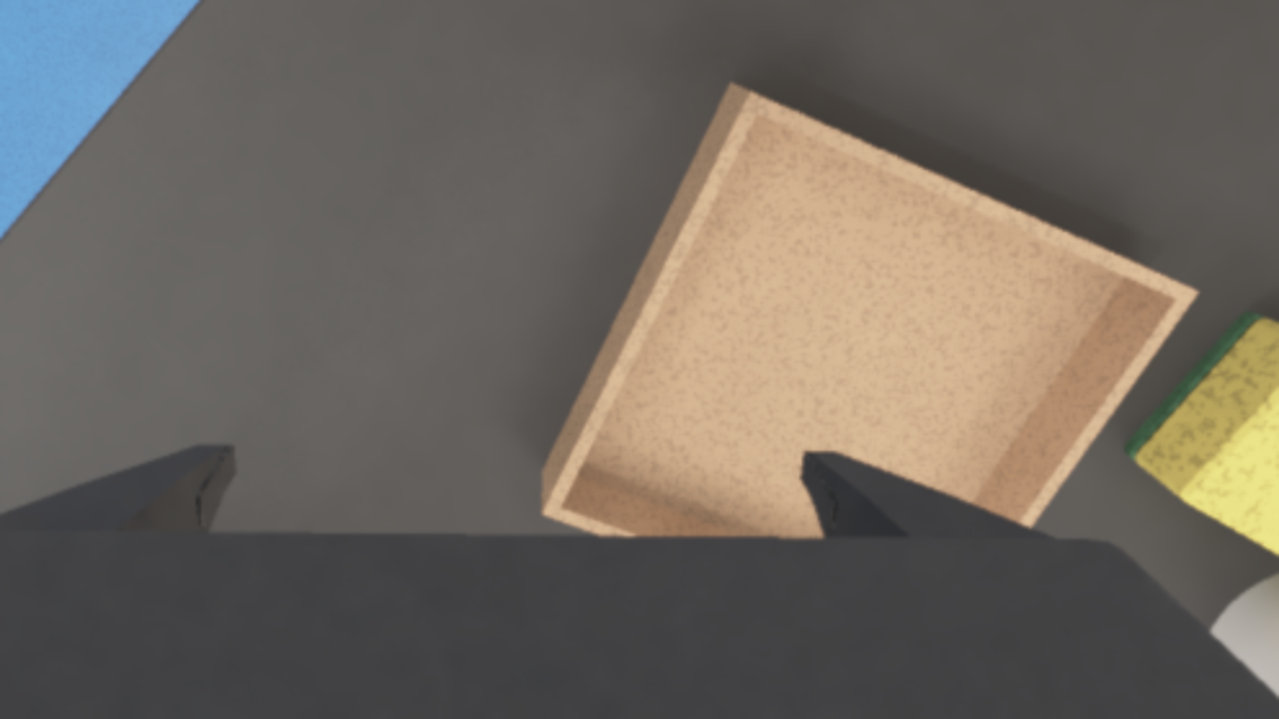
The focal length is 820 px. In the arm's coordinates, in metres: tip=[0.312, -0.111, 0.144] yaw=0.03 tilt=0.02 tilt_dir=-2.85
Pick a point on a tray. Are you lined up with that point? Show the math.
Tray: at (844, 341)
Spot straight below the gripper: (534, 215)
Gap right in the picture ≈ 0.119 m
Gap up in the picture ≈ -0.046 m
Picture right, in the arm's axes = (cos(yaw), sin(yaw)) = (cos(0.03), sin(0.03)) = (1.000, 0.030)
Picture up, in the arm's axes = (-sin(yaw), cos(yaw)) = (-0.030, 1.000)
Move = gap right × picture right + gap up × picture up = 0.119 × (1.000, 0.030) + (-0.046) × (-0.030, 1.000) = (0.120, -0.042) m
Target = tip + move = (0.312, -0.111) + (0.120, -0.042) = (0.432, -0.153) m
Length of the move = √(0.120² + (-0.042)²) = 0.127 m
Lined up (within 0.02 m)? 0.127 ≥ 0.02, so no
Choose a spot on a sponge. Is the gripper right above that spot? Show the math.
Sponge: at (1277, 449)
Spot straight below the gripper: (534, 215)
Gap right in the picture ≈ 0.264 m
Gap up in the picture ≈ -0.070 m
Picture right, in the arm's axes = (cos(yaw), sin(yaw)) = (cos(0.03), sin(0.03)) = (1.000, 0.030)
Picture up, in the arm's axes = (-sin(yaw), cos(yaw)) = (-0.030, 1.000)
Move = gap right × picture right + gap up × picture up = 0.264 × (1.000, 0.030) + (-0.070) × (-0.030, 1.000) = (0.266, -0.062) m
Target = tip + move = (0.312, -0.111) + (0.266, -0.062) = (0.578, -0.173) m
Length of the move = √(0.266² + (-0.062)²) = 0.273 m
Lined up (within 0.02 m)? 0.273 ≥ 0.02, so no
